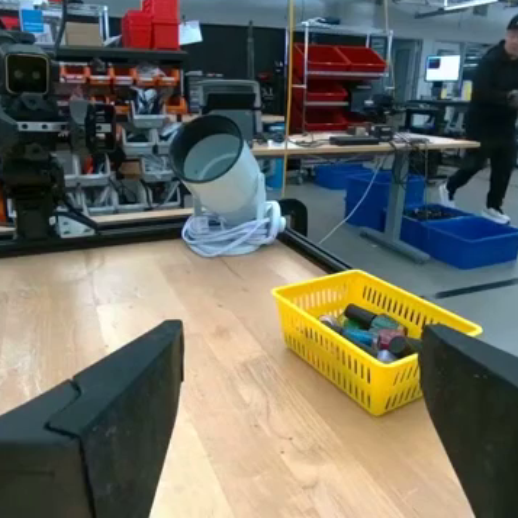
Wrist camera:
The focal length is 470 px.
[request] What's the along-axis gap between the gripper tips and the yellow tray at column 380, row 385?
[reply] Approx. 7.6 in.
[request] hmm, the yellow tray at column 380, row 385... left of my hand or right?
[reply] Right.
